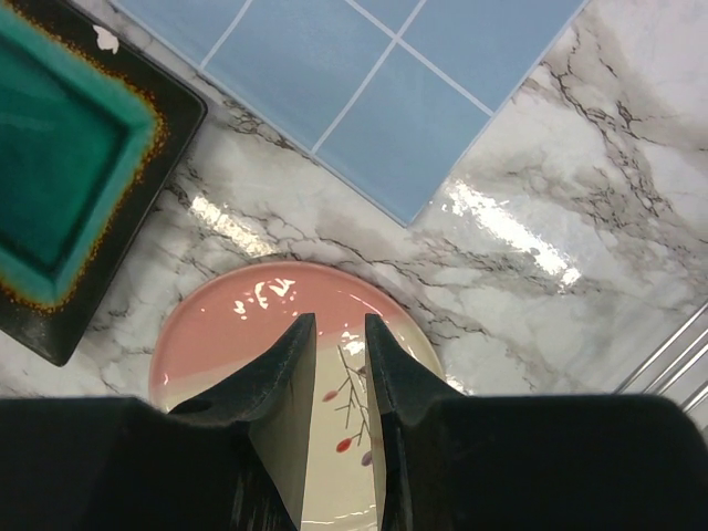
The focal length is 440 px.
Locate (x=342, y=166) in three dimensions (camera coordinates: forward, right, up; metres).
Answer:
(0.262, -0.009, 0.061)

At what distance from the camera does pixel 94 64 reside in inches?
10.08

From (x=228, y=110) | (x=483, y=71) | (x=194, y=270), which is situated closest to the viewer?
(x=483, y=71)

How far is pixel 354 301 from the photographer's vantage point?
28.0 centimetres

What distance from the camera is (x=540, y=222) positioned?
0.263 metres

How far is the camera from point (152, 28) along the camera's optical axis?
0.255 m

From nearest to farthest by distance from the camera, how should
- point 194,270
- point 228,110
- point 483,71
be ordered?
point 483,71
point 228,110
point 194,270

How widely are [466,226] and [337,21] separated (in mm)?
141

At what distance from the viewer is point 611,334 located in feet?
0.900

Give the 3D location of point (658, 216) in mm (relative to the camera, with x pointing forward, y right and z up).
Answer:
(255, 179, 31)

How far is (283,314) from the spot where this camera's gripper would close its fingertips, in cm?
14.5

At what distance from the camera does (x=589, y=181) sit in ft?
0.835

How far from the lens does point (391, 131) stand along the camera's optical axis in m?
0.257

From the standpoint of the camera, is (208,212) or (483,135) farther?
(208,212)

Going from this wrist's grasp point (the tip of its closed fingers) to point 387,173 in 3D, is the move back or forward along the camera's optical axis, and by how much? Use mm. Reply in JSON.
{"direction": "forward", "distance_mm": 113}

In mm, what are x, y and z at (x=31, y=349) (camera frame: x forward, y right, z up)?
(298, -226, -56)

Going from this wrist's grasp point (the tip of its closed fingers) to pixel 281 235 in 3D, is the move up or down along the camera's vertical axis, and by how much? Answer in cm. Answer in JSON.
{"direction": "up", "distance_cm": 4.1}

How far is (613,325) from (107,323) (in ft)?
1.135

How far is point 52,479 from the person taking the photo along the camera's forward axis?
0.031 meters

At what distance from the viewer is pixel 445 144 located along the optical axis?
0.257 meters

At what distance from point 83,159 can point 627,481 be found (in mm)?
321

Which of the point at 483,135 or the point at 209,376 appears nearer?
the point at 483,135

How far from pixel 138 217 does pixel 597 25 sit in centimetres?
29.0

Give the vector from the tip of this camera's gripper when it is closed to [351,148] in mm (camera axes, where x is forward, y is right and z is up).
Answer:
(111, 3, 91)

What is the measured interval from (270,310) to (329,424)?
9.1 centimetres

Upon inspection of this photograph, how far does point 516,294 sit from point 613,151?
0.330 ft
